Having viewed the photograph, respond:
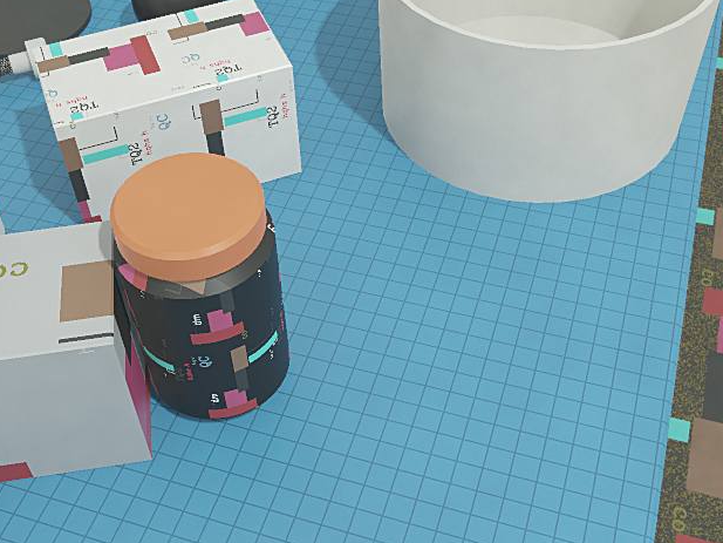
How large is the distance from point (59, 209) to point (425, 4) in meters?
0.242

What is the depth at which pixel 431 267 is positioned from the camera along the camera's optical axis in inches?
18.88

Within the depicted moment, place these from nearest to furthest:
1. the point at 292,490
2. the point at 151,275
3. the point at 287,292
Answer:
the point at 151,275 < the point at 292,490 < the point at 287,292

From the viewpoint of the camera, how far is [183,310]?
363 millimetres

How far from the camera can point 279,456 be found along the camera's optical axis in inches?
16.15

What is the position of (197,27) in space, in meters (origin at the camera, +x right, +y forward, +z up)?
(-0.083, 0.499, 0.124)

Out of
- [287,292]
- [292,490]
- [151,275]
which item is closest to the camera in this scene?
[151,275]

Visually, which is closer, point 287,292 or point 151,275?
point 151,275

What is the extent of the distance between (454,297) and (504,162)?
7.5 centimetres

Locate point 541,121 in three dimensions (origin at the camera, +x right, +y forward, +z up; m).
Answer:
(0.085, 0.468, 0.070)

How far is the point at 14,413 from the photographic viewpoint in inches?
14.61

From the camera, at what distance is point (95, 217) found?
0.495m

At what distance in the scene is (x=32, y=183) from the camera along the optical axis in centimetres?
52.7

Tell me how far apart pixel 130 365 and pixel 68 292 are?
39 millimetres

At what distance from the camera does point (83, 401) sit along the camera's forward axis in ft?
1.223

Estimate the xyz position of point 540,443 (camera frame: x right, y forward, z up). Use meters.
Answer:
(0.074, 0.412, -0.071)

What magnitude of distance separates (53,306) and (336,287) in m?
0.150

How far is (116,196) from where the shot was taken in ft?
1.202

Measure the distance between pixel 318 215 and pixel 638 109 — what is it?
0.536 feet

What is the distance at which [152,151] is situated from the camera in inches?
18.91

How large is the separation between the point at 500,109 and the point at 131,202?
190 millimetres
